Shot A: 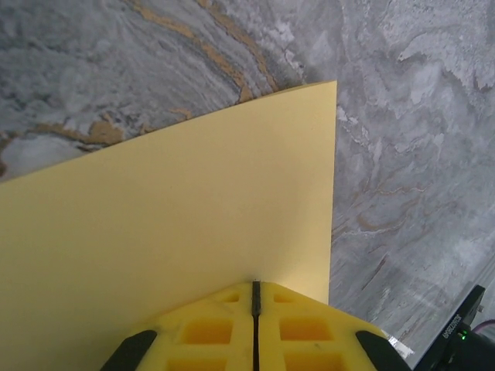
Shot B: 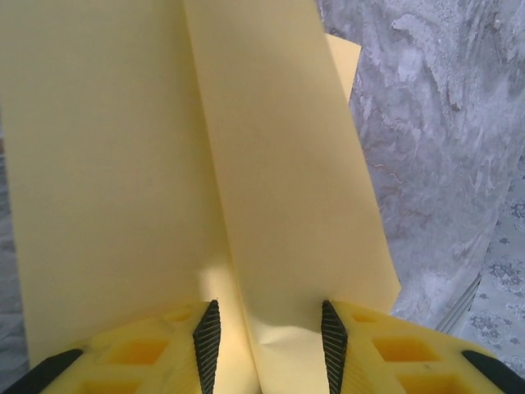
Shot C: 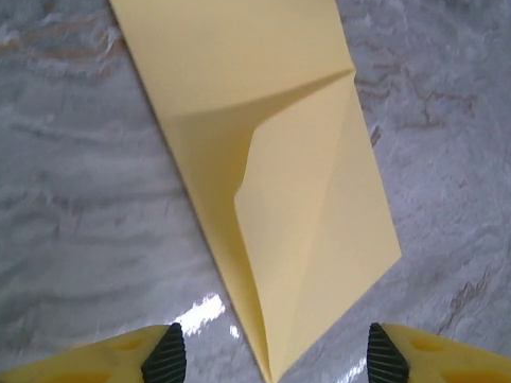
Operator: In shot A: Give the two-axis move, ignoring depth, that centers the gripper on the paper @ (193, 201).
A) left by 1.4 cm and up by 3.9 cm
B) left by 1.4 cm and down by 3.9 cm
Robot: A) left by 1.4 cm and up by 3.9 cm
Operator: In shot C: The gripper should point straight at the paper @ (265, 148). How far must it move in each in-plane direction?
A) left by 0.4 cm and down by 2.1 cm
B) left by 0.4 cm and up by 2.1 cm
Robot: B) left by 0.4 cm and up by 2.1 cm
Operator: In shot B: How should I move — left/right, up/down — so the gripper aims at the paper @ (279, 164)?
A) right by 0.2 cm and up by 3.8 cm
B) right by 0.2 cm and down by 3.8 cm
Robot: A) right by 0.2 cm and up by 3.8 cm
